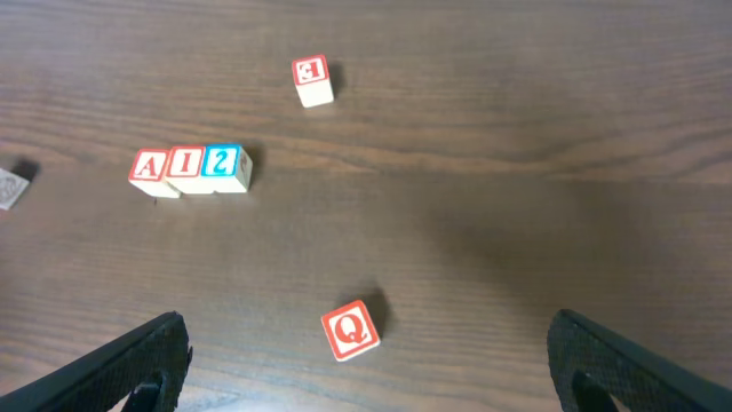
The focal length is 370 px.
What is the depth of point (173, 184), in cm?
31.3
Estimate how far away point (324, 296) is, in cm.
28.1
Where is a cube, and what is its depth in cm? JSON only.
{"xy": [311, 74], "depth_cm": 32.5}
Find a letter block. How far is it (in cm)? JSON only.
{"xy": [349, 327], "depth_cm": 24.2}
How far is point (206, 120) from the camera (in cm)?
35.4
